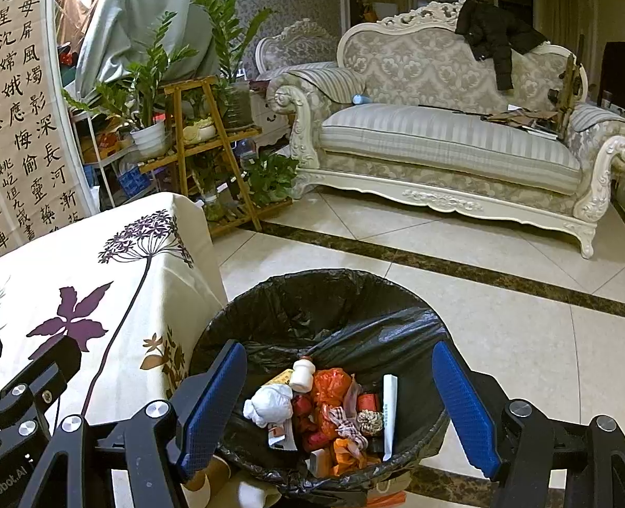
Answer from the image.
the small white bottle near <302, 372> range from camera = 340 mm.
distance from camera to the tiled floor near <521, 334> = 895 mm.
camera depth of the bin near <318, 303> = 423 mm.
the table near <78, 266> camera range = 344 mm.
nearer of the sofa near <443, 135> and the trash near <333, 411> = The trash.
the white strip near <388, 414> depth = 292 mm.
